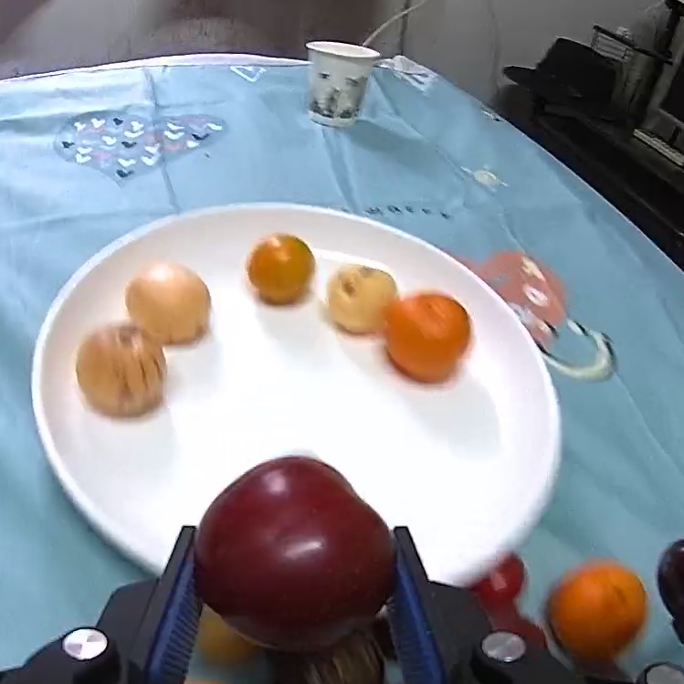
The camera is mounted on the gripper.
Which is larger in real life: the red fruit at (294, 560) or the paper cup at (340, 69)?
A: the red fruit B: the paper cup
B
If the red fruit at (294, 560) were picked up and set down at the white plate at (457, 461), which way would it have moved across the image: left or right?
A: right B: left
A
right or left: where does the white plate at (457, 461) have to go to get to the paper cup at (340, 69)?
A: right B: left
B
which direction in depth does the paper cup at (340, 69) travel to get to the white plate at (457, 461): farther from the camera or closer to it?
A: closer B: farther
A
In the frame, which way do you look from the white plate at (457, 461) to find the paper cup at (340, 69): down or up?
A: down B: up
B
